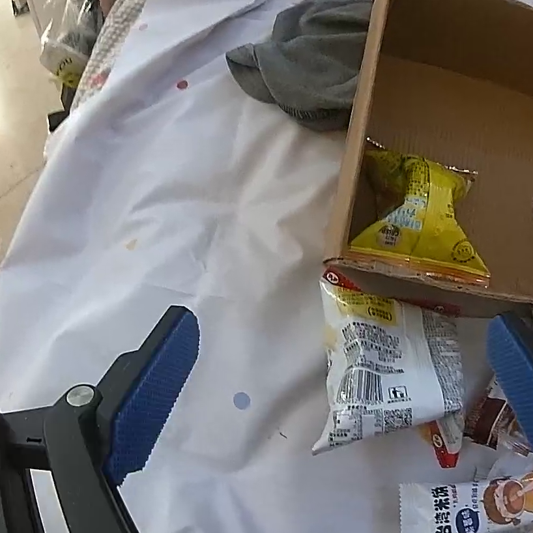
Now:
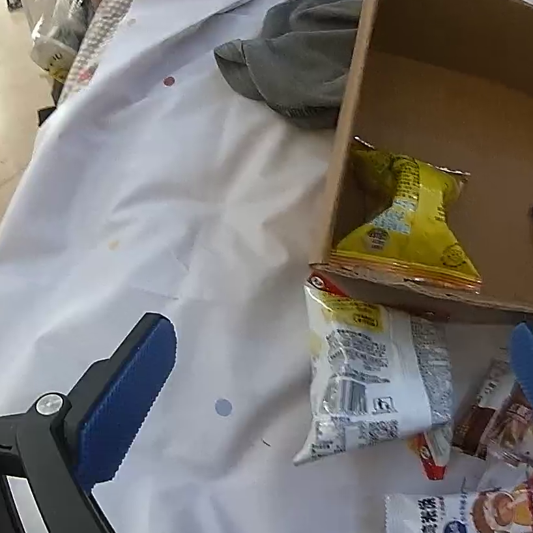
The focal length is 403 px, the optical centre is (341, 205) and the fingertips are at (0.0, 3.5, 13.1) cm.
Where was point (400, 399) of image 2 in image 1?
[413, 388]
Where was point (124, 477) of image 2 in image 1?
[149, 469]
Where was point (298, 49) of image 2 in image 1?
[308, 53]
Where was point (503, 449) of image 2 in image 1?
[513, 439]
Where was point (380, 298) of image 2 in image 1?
[393, 292]
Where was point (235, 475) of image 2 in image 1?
[253, 466]
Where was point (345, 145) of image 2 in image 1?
[359, 146]
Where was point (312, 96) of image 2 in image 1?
[323, 99]
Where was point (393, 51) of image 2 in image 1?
[402, 55]
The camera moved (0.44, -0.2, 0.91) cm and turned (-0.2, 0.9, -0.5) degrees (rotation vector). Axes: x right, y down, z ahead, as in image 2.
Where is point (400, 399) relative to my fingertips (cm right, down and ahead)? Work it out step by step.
Match in image 1: (413, 388)
Lens distortion: too large to triangulate
Depth by eye: about 17.2 cm
Right of the camera: about 2.8 cm
Down from the camera: about 9.1 cm
Offset = (right, down, depth) - fingertips = (2.8, 9.1, 17.2) - (0.0, 3.5, 13.1) = (2.8, 5.6, 4.1) cm
Between the fingers? no
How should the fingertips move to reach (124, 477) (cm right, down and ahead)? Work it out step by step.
Match in image 1: (149, 469)
Lens distortion: too large to triangulate
Depth by eye: about 16.4 cm
Right of the camera: about -12.3 cm
Down from the camera: about 15.5 cm
Offset = (right, down, depth) - fingertips = (-12.3, 15.5, 16.4) - (0.0, 3.5, 13.1) = (-12.3, 12.0, 3.3) cm
Between the fingers? no
